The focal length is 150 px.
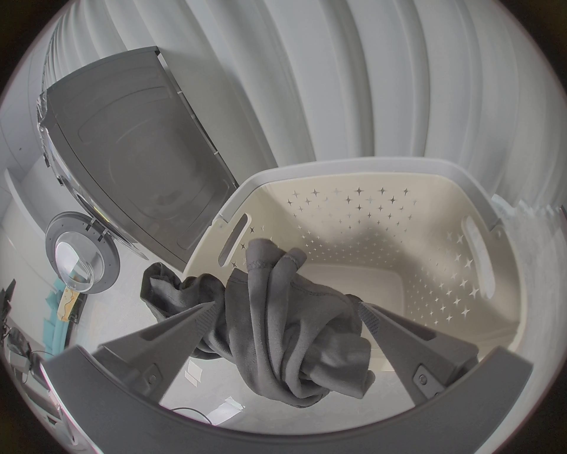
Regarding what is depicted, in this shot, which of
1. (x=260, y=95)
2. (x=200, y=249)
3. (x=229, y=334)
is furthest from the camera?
(x=260, y=95)

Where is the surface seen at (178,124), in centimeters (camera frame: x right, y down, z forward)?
(-32.5, -31.5, 35.6)

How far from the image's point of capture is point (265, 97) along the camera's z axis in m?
0.353

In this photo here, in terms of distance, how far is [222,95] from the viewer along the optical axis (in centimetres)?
38.7

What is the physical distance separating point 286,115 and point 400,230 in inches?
17.55

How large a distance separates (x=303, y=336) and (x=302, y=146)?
0.541 metres

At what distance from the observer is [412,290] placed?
0.292 meters

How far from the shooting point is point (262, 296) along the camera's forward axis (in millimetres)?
111

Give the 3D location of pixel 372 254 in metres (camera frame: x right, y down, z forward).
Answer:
(0.239, 0.076, 0.376)

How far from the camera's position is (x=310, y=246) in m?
0.446

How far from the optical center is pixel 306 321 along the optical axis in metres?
0.104

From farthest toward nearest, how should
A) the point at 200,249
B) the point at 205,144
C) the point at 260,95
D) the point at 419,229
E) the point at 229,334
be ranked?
the point at 205,144 → the point at 260,95 → the point at 419,229 → the point at 200,249 → the point at 229,334

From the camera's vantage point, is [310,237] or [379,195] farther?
[310,237]

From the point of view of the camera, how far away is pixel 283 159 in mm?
500

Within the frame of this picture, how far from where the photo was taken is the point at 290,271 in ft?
0.405

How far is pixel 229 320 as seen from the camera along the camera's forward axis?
0.398 feet

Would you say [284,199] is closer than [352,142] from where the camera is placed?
Yes

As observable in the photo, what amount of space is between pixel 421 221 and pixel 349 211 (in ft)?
0.483

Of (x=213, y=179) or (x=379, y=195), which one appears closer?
(x=379, y=195)

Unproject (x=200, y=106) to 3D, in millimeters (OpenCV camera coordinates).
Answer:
(-277, -401, 387)

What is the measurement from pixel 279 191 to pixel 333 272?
31.9 centimetres

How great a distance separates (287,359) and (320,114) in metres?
0.536

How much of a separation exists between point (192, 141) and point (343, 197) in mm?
486
